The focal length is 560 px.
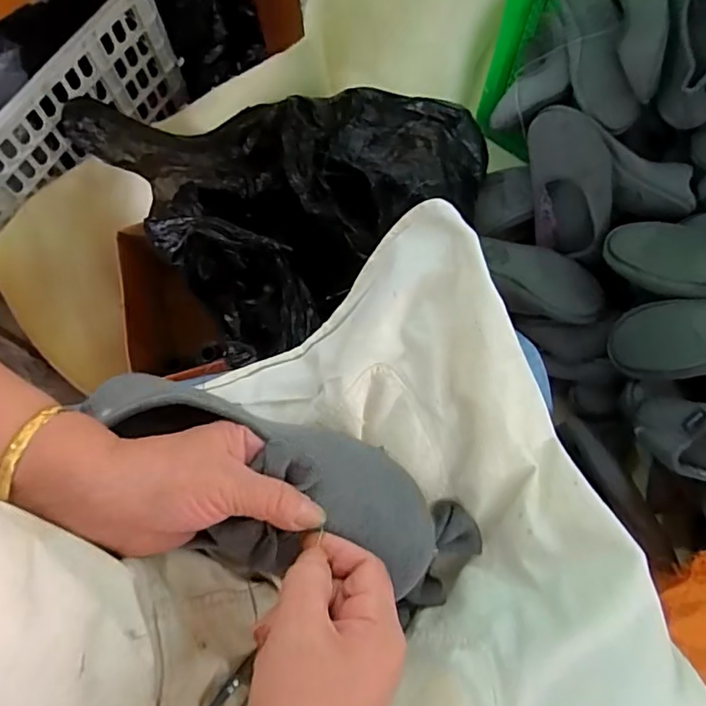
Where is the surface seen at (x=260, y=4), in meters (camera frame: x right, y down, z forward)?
(-0.116, -0.438, 0.700)

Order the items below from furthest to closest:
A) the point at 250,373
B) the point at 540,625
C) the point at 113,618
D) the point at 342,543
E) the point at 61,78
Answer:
the point at 61,78
the point at 250,373
the point at 540,625
the point at 342,543
the point at 113,618

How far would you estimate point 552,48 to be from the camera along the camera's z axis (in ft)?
2.44

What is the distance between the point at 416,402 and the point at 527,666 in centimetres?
17.6

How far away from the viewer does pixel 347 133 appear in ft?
2.50

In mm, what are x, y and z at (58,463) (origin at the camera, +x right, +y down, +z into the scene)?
(-147, 55, 289)

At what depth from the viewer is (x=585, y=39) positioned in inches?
28.27

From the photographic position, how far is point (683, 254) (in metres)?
0.69

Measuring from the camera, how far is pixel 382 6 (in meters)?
1.04

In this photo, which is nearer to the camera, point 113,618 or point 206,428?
point 113,618

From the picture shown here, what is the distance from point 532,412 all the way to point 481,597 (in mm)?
133

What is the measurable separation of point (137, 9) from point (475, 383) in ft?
2.42

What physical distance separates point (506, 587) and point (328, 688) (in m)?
0.19

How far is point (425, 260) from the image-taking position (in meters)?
0.39

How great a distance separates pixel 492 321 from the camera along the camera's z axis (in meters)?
0.38

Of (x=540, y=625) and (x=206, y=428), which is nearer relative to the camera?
(x=206, y=428)

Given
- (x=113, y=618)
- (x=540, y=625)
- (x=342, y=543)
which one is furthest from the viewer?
(x=540, y=625)

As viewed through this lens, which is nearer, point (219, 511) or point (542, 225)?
point (219, 511)

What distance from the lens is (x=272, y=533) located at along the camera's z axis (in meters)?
0.33

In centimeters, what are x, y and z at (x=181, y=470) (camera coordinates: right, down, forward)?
(-8.8, 6.0, 29.6)

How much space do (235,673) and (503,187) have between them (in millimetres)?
669

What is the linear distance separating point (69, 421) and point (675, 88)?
0.75m

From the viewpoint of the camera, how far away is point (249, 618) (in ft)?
1.25
